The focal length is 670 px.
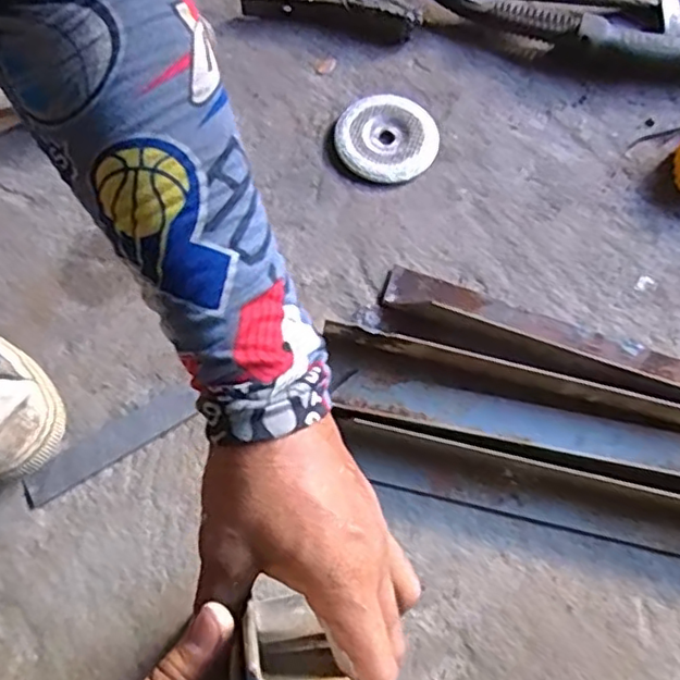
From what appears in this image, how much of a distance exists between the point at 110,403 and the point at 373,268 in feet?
0.791

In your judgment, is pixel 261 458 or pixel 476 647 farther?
pixel 476 647

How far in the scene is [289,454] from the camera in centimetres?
27.3

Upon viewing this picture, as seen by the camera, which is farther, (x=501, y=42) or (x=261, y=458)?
(x=501, y=42)

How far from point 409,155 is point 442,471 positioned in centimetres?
27.8

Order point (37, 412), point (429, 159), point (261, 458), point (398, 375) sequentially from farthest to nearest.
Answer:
point (429, 159), point (398, 375), point (37, 412), point (261, 458)

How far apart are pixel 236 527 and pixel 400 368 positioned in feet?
0.930

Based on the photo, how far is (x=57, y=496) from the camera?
49.8 centimetres

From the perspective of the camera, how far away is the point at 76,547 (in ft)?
1.610

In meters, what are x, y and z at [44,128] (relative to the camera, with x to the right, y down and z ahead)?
(-0.117, -0.083, 0.259)

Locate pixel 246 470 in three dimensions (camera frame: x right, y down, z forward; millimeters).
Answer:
(-38, 53, 271)

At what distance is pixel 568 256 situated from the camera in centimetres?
58.1

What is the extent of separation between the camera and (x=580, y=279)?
1.887 feet

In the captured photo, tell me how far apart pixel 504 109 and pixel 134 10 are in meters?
0.464

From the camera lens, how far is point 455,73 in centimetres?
63.2

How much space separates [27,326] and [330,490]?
1.195ft

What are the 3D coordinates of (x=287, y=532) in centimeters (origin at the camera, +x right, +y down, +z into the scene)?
(-2.1, 7.7, 26.9)

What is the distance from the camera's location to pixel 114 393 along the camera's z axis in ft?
1.715

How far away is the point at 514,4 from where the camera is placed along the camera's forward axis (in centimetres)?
62.6

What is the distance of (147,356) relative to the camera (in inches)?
21.04

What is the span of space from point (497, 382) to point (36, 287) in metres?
0.385

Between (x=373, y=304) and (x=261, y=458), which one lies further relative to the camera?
(x=373, y=304)

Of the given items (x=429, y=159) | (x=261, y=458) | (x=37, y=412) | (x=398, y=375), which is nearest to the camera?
(x=261, y=458)
